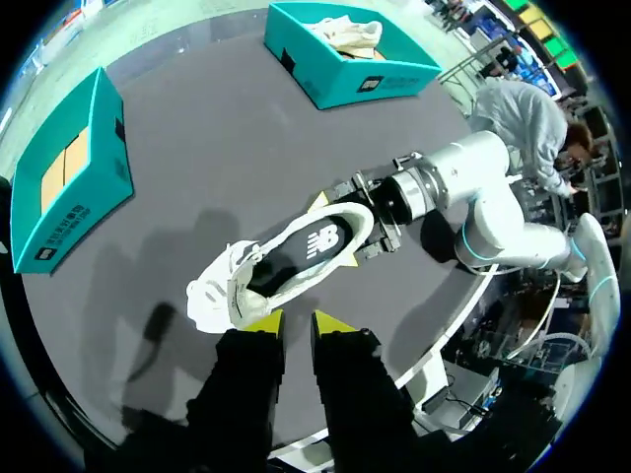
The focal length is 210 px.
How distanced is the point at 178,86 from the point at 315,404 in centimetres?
73.9

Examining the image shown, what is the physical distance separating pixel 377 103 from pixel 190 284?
54.5cm

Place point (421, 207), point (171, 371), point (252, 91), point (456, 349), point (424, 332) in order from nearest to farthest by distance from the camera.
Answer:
point (421, 207) < point (171, 371) < point (252, 91) < point (424, 332) < point (456, 349)

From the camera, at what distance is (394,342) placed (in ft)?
1.222

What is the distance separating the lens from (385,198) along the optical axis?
264 mm

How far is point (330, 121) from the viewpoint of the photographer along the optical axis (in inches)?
15.02

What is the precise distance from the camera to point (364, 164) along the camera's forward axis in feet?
1.277

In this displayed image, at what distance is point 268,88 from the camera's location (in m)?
0.357

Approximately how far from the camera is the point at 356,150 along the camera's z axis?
1.276ft

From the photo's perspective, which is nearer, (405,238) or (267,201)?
(267,201)

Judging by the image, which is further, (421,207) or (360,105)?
(360,105)

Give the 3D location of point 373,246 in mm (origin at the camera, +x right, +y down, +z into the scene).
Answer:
(96, 16, 302)

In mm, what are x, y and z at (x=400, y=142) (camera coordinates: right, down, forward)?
(217, -221, 424)

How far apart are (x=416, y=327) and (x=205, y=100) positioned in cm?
66.5

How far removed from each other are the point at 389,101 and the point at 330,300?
499mm

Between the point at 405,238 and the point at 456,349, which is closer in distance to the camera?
the point at 405,238

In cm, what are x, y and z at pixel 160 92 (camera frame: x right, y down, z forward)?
(-33.6, -32.6, 29.5)

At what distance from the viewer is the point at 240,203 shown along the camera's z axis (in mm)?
325

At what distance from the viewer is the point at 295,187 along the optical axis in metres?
0.350

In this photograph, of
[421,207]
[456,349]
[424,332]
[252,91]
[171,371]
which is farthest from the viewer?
[456,349]

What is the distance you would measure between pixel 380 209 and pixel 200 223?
0.282 metres

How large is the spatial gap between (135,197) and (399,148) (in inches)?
22.02

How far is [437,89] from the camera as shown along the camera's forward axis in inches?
20.50
